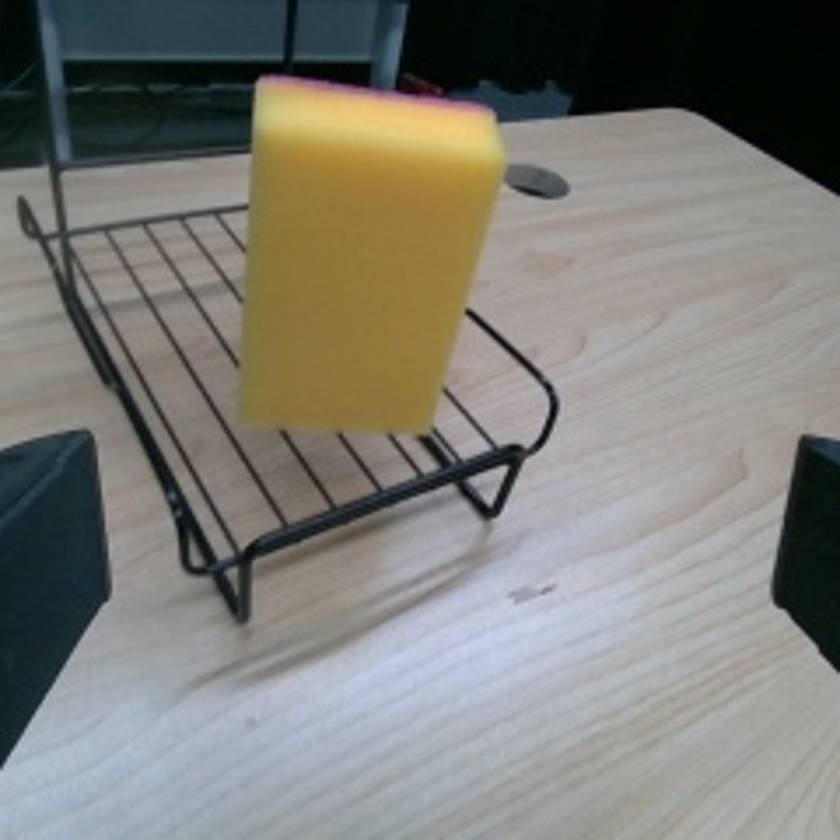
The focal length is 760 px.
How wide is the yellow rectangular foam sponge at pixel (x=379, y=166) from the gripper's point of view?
Looks like 6.6 cm.
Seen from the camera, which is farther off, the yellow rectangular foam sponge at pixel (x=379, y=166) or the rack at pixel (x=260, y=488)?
My answer is the rack.
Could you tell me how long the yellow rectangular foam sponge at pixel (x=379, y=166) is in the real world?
10.9 cm.
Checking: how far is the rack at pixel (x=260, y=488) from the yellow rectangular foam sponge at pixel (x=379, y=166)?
approx 13.8 cm
